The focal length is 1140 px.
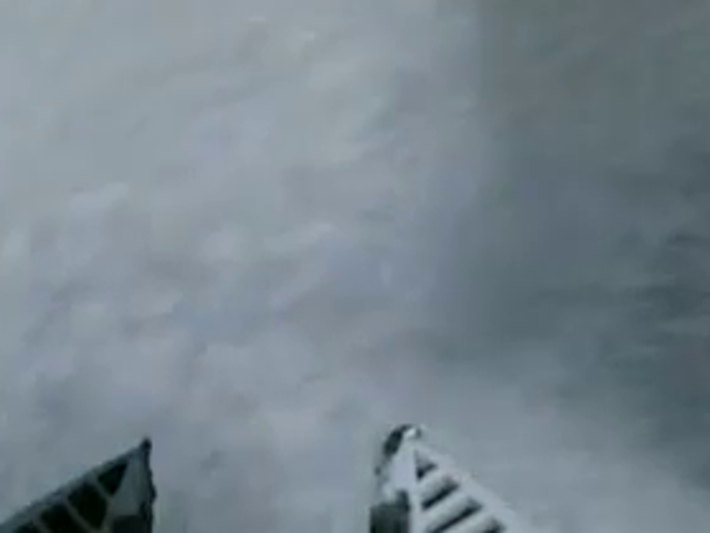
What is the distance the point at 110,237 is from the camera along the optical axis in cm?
33.9

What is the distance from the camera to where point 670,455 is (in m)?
0.250

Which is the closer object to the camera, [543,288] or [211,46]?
[543,288]

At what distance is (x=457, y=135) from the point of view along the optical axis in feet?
1.041

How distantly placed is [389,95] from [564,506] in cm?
13.5

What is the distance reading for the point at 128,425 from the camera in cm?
29.8

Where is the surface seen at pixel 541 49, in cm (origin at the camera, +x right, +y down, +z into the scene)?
(5.0, -5.9, 32.4)

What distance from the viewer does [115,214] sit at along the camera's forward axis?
0.344 m

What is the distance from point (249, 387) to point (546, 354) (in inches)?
2.93

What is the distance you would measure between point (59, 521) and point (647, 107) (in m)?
0.222

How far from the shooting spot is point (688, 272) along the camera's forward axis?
272 mm

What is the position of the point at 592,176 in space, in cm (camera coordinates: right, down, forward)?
(5.8, -2.2, 29.5)

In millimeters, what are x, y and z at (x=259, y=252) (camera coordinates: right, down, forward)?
(-26, -4, 316)

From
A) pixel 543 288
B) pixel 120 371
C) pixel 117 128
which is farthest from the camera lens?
pixel 117 128

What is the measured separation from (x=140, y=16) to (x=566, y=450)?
0.223 metres

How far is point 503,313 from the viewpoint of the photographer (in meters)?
0.281

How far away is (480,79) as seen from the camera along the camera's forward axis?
1.068ft

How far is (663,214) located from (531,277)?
0.108ft

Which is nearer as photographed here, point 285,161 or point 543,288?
point 543,288

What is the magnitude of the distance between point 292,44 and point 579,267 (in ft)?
0.415

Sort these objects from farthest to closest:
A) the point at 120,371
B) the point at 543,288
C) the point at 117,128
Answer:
the point at 117,128 → the point at 120,371 → the point at 543,288

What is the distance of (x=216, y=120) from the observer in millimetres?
352

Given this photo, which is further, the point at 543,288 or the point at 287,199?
the point at 287,199
